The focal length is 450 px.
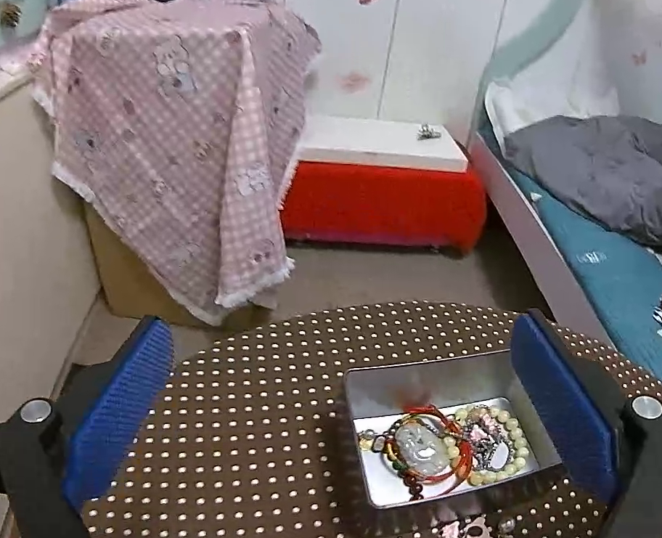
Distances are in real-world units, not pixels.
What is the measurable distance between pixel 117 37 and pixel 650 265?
1361mm

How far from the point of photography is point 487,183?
58.75 inches

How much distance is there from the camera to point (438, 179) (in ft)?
4.557

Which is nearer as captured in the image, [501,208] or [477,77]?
[501,208]

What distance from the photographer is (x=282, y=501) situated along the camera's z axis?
26.0cm

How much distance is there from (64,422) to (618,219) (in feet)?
4.200

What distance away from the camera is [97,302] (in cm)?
121.7

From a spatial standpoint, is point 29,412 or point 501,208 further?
point 501,208

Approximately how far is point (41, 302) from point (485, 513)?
0.984 meters

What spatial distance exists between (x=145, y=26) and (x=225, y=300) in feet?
2.006

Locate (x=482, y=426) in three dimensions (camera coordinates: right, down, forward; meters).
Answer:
(0.109, 0.119, 0.304)

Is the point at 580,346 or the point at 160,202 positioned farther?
the point at 160,202

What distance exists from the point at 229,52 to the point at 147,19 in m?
0.255

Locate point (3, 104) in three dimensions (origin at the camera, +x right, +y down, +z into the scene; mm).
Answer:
(-618, -276, 631)

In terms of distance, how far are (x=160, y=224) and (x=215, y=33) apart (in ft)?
1.479

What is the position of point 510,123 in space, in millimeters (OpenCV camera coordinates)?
(617, -480, 1387)

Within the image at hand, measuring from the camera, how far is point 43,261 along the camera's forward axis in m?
0.872

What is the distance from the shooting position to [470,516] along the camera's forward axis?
25.0 cm

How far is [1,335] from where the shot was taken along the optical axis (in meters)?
0.714

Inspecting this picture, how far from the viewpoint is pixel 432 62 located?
4.827ft

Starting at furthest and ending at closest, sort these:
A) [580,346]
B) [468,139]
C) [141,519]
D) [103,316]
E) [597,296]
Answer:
[468,139] → [103,316] → [597,296] → [580,346] → [141,519]

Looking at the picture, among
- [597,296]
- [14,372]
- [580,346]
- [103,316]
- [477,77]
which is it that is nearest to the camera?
[580,346]

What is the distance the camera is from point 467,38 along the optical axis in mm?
1407
